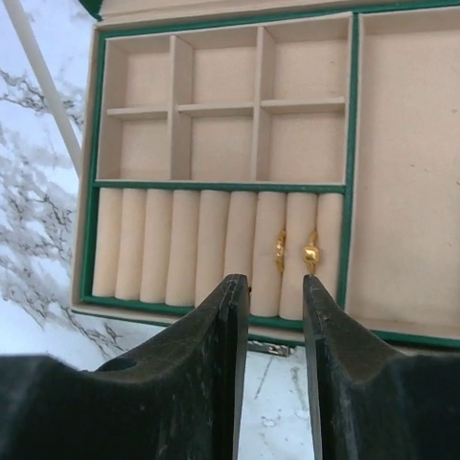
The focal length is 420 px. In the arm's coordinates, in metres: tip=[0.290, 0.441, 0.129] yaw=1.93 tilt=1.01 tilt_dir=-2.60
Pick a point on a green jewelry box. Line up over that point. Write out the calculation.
Green jewelry box: pixel (305, 133)
Going straight down, the gripper lands at: (332, 281)
Offset right in the image: about -0.004 m
Offset up in the image: about 0.077 m
Image right, in the arm's axes = (cos(yaw), sin(yaw)) = (cos(1.93), sin(1.93)) = (-0.352, 0.936)
Image up, in the arm's axes = (-sin(yaw), cos(yaw)) = (-0.936, -0.352)
Move = offset right * image right + offset up * image up = -0.004 * (-0.352, 0.936) + 0.077 * (-0.936, -0.352) = (-0.071, -0.031) m
Target = tip + move = (0.290, 0.441) + (-0.071, -0.031) = (0.219, 0.410) m
Distance to move = sqrt((-0.071)^2 + (-0.031)^2) = 0.077 m
Lined up before moving (within 0.02 m)? 0.077 >= 0.02, so no
